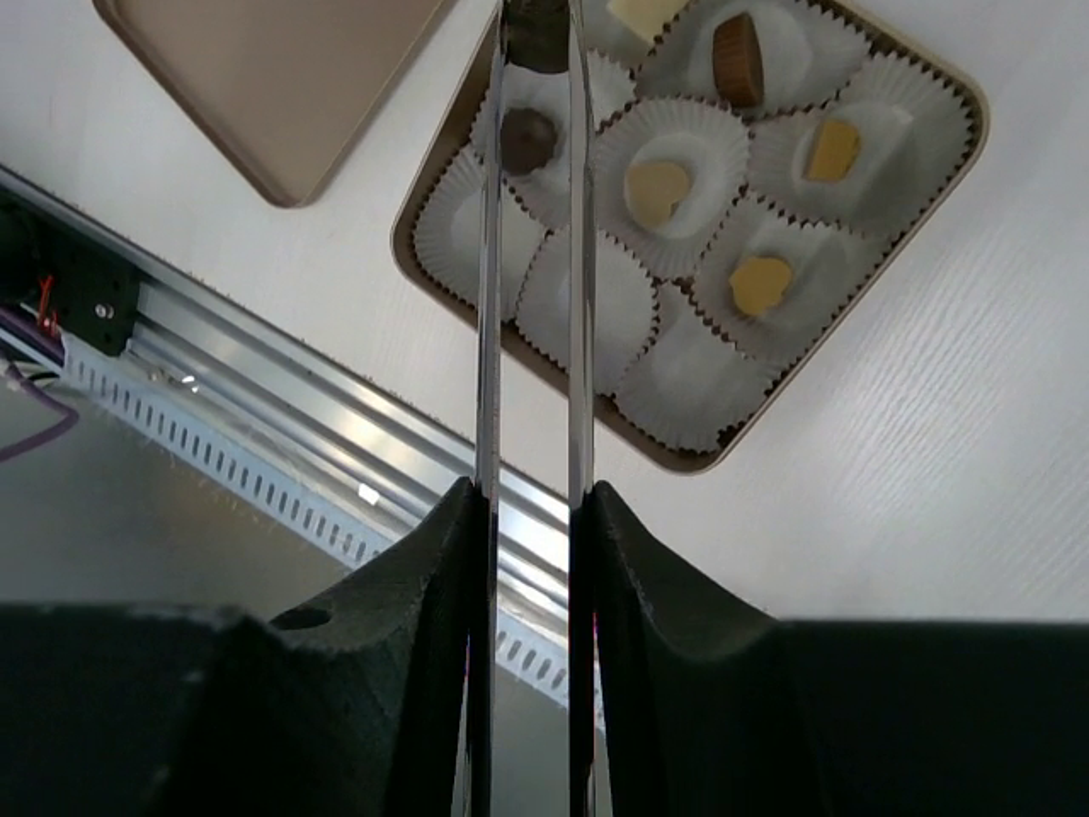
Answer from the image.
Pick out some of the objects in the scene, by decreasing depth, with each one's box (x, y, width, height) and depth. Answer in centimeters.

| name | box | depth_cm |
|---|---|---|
| brown plastic tray | [95, 0, 353, 208] | 36.6 |
| white paper liner | [413, 148, 131, 172] | 33.7 |
| white paper liner | [470, 53, 165, 175] | 31.2 |
| white paper liner | [616, 284, 158, 169] | 30.8 |
| brown chocolate candy | [500, 107, 58, 68] | 30.7 |
| white paper liner | [516, 230, 141, 165] | 30.5 |
| brown plastic tray | [393, 0, 596, 473] | 30.2 |
| beige round candy | [624, 162, 69, 68] | 30.0 |
| beige round candy | [728, 257, 65, 60] | 29.5 |
| white paper liner | [693, 197, 197, 169] | 28.1 |
| white paper liner | [594, 99, 155, 180] | 27.9 |
| yellow candy piece | [805, 119, 56, 63] | 26.8 |
| brown chocolate candy | [711, 14, 53, 93] | 26.7 |
| white paper liner | [636, 0, 233, 116] | 26.1 |
| white paper liner | [750, 54, 222, 181] | 25.8 |

